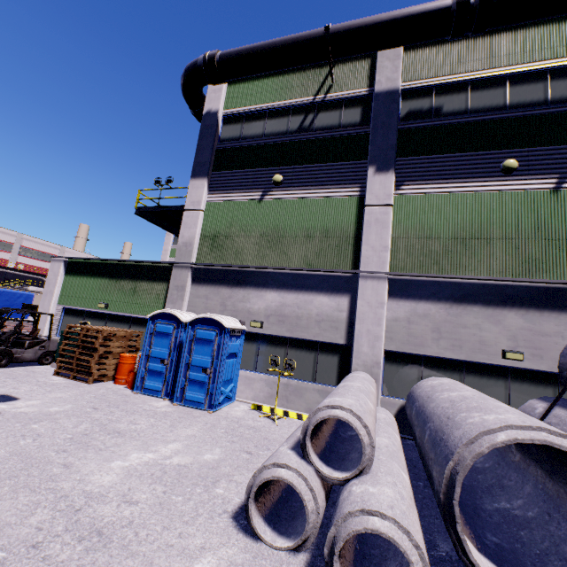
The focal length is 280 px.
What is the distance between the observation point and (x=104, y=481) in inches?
180

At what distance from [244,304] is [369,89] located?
10070 millimetres

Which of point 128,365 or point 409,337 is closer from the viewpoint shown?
point 409,337

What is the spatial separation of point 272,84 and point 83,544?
51.8 ft

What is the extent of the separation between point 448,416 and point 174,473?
4.87 meters

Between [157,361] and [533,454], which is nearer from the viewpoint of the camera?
[533,454]

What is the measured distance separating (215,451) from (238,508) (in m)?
1.98

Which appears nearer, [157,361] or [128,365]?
[157,361]

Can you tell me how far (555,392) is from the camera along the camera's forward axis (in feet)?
26.1

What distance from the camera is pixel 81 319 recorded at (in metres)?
14.1

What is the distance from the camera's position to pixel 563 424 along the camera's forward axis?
18.5 ft

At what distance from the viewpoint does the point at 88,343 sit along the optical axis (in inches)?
447

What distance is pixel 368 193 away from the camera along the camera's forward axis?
10430 millimetres

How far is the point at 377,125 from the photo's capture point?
10844 mm

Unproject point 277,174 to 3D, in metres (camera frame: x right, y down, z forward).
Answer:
(-0.24, -4.50, 11.74)

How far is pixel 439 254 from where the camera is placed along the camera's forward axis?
31.0 feet

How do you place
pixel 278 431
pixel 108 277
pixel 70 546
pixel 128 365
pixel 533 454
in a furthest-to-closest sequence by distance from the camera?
pixel 108 277
pixel 128 365
pixel 278 431
pixel 533 454
pixel 70 546

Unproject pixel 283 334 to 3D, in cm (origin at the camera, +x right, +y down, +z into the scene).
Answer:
(-2, 190, 1060)

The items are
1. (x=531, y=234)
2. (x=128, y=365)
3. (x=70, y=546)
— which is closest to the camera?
(x=70, y=546)

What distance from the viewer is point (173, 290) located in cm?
1231

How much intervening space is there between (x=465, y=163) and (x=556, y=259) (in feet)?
13.5

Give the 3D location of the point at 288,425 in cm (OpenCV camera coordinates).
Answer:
(14, 422, 842)

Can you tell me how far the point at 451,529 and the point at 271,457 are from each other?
241 cm
